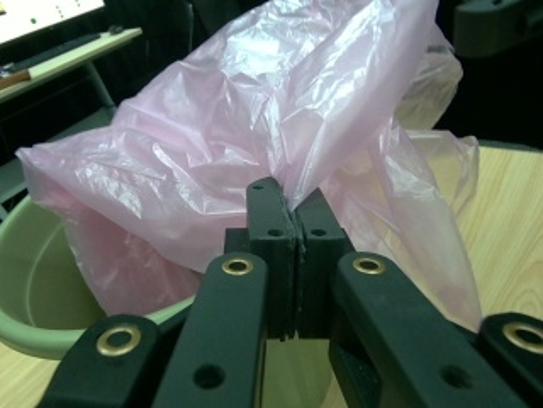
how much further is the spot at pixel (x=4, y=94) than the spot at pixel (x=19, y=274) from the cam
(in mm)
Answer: Roughly 1026 millimeters.
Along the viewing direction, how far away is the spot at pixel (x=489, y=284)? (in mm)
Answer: Depth: 344 millimeters.
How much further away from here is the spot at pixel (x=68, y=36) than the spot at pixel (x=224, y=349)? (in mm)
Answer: Roughly 1691 millimeters.
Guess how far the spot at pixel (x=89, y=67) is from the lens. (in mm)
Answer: 1801 millimeters.
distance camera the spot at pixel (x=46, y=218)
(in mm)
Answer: Estimated at 255 millimeters.
